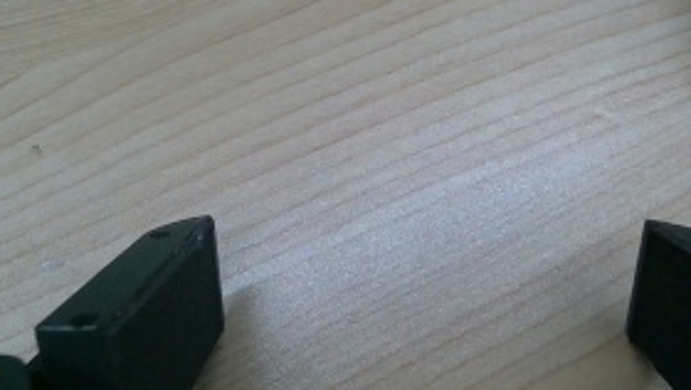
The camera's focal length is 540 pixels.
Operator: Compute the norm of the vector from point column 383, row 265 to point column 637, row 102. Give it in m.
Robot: 0.076 meters
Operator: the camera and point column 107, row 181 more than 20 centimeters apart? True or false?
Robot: false
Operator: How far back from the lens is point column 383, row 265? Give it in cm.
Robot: 10.9 centimeters
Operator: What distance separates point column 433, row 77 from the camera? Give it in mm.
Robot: 133 millimeters
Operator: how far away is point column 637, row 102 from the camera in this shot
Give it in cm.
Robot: 12.8 centimeters
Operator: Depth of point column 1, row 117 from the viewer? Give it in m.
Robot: 0.132 meters
